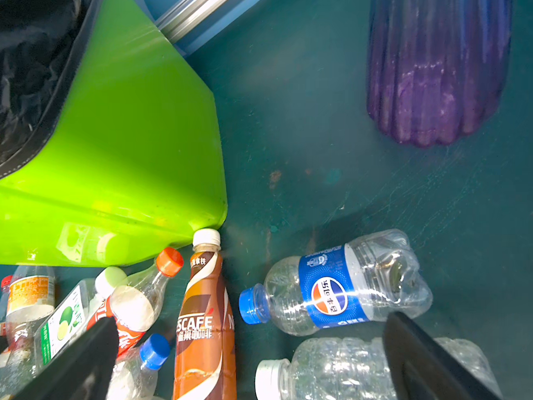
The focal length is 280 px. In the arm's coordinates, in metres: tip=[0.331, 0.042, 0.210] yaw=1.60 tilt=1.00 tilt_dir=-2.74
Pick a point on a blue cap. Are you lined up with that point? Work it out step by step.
Blue cap: pixel (154, 351)
Going straight down, the gripper lands at: (335, 317)
Error right in the image ≈ -0.203 m
Error up in the image ≈ -0.032 m
Image right, in the arm's axes = (cos(yaw), sin(yaw)) = (cos(1.60), sin(1.60)) = (-0.029, 1.000)
Image up, in the arm's axes = (-sin(yaw), cos(yaw)) = (-1.000, -0.029)
Move = error right × image right + error up × image up = -0.203 × (-0.029, 1.000) + (-0.032) × (-1.000, -0.029) = (0.038, -0.202) m
Goal = tip + move = (0.331, 0.042) + (0.038, -0.202) = (0.369, -0.160) m
Distance to move = √(0.038² + (-0.202)²) = 0.206 m
Lined up (within 0.02 m)? 0.206 ≥ 0.02, so no
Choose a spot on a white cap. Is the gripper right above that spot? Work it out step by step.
White cap: pixel (269, 369)
Going straight down, the gripper lands at: (335, 317)
Error right in the image ≈ -0.062 m
Error up in the image ≈ -0.037 m
Image right, in the arm's axes = (cos(yaw), sin(yaw)) = (cos(1.60), sin(1.60)) = (-0.029, 1.000)
Image up, in the arm's axes = (-sin(yaw), cos(yaw)) = (-1.000, -0.029)
Move = error right × image right + error up × image up = -0.062 × (-0.029, 1.000) + (-0.037) × (-1.000, -0.029) = (0.039, -0.061) m
Goal = tip + move = (0.331, 0.042) + (0.039, -0.061) = (0.370, -0.019) m
Distance to move = √(0.039² + (-0.061)²) = 0.072 m
Lined up (within 0.02 m)? 0.072 ≥ 0.02, so no
